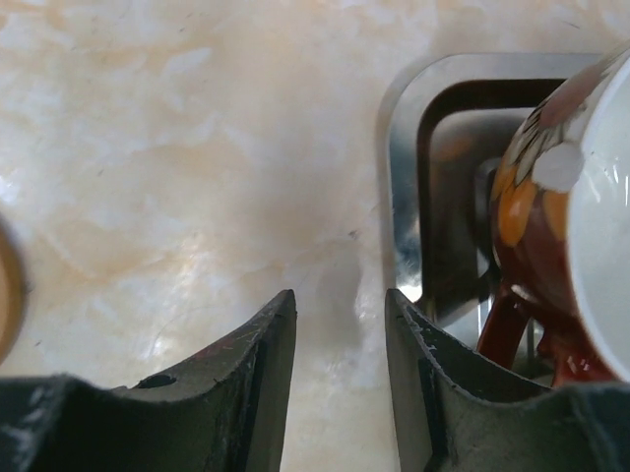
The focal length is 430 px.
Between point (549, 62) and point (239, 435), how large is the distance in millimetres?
189

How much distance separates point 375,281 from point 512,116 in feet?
0.307

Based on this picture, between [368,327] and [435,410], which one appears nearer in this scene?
[435,410]

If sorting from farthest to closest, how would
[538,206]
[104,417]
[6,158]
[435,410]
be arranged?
[6,158], [538,206], [435,410], [104,417]

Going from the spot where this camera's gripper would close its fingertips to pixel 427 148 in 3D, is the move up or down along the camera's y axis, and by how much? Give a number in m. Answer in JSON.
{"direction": "up", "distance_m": 0.058}

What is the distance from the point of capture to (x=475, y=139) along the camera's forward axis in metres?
0.178

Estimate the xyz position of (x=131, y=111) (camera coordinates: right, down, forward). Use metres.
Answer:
(-0.068, -0.046, 0.164)

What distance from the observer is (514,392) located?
63 millimetres

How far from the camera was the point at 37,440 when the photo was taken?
1.28 inches

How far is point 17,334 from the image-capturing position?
0.543 ft

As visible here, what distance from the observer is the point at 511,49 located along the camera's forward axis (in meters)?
0.177

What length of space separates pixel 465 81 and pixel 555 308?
0.341 feet

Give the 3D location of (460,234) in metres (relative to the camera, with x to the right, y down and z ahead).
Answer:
(0.063, -0.001, 0.179)

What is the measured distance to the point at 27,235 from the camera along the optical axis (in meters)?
0.164

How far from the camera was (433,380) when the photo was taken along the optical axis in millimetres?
73

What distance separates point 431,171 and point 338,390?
0.333 ft

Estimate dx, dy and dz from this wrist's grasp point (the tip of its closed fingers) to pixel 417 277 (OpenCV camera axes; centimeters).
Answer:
(3.5, -0.4, 2.9)

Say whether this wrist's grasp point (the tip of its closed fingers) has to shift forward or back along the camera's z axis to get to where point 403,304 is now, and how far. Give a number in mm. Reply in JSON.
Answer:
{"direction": "back", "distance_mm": 27}

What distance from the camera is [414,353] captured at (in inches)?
3.45

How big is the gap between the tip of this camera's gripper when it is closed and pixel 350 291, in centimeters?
3.0

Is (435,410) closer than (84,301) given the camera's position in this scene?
Yes

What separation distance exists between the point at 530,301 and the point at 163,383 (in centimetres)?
10.5

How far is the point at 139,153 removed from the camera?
0.543ft

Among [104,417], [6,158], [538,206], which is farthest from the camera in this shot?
[6,158]

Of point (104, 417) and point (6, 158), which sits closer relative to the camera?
point (104, 417)

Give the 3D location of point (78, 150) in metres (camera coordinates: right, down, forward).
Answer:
(-0.086, -0.031, 0.163)

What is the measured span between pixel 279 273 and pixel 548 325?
0.329ft
